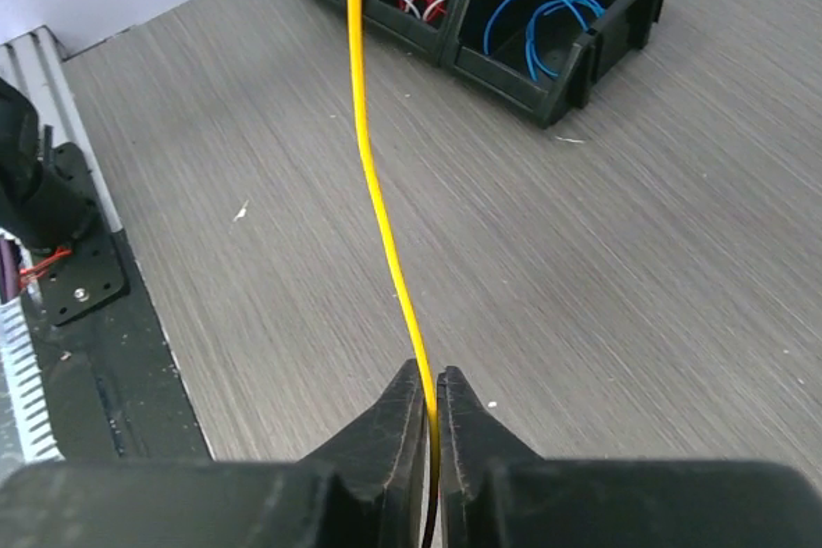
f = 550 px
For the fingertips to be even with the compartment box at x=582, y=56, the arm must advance 33.0 centimeters.
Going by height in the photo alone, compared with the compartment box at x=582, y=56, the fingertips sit lower.
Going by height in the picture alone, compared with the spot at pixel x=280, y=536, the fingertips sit higher.
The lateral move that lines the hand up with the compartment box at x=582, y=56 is 10.9 centimeters to the right.
